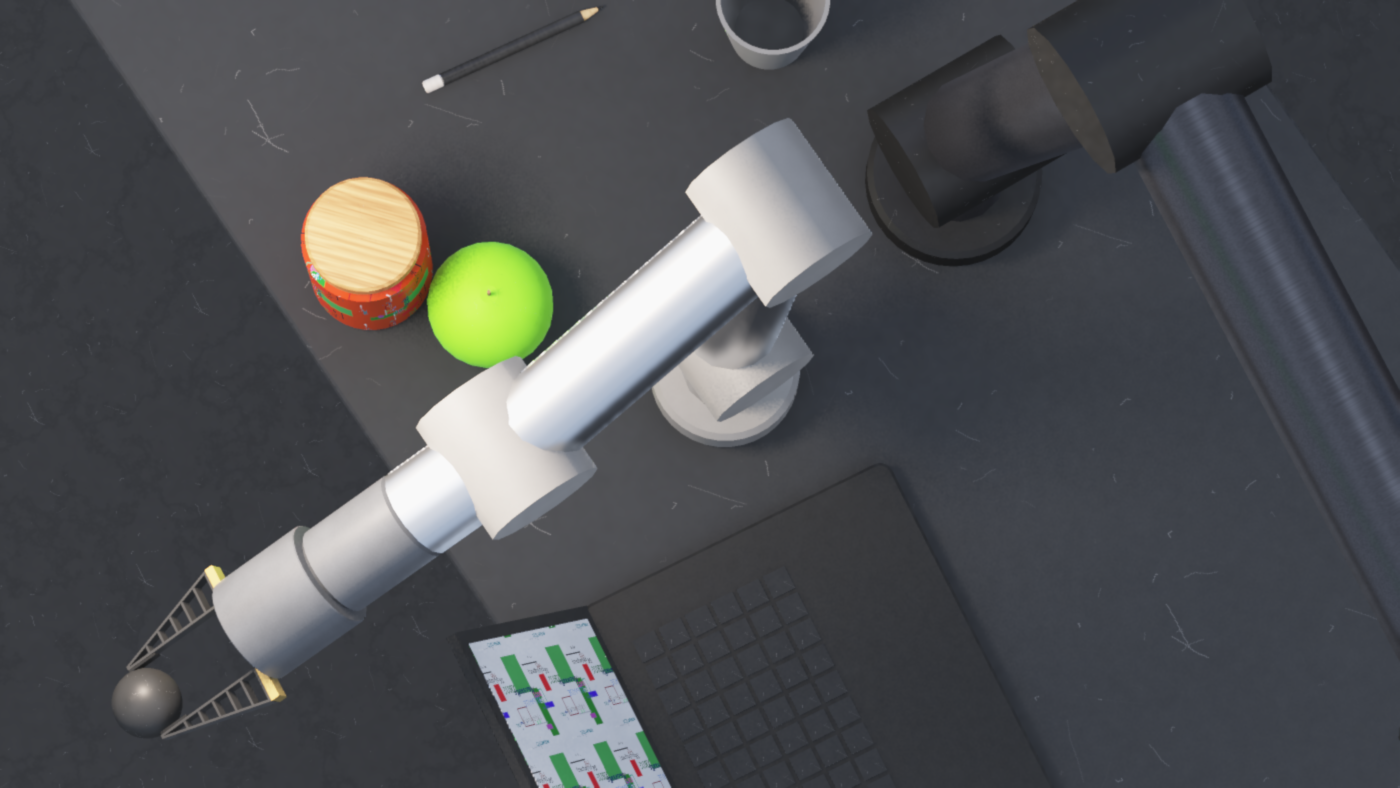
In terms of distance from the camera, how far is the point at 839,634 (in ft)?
11.523

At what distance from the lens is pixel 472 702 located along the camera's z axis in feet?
14.485

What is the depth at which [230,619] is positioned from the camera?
3.206 metres

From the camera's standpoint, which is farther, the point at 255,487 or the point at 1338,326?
the point at 255,487

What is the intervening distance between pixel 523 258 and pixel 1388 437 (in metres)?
0.862

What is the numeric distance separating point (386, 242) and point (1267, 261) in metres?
0.819

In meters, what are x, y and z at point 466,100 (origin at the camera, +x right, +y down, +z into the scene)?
(-0.155, -0.195, 3.578)

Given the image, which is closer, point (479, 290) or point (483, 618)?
point (479, 290)

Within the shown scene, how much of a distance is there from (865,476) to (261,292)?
105.9 cm

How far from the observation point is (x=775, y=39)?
3.584m

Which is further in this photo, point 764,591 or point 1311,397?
point 764,591

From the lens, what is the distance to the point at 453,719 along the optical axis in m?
4.412

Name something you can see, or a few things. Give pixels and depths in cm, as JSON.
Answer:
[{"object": "jar", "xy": [367, 253], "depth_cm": 342.8}]

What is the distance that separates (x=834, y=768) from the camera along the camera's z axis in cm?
349.7

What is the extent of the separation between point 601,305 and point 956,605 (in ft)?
1.595

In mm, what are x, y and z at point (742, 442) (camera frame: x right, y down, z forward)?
(28, 32, 3529)

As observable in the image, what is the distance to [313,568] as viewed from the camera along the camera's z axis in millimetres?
3194

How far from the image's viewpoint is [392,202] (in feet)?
11.267
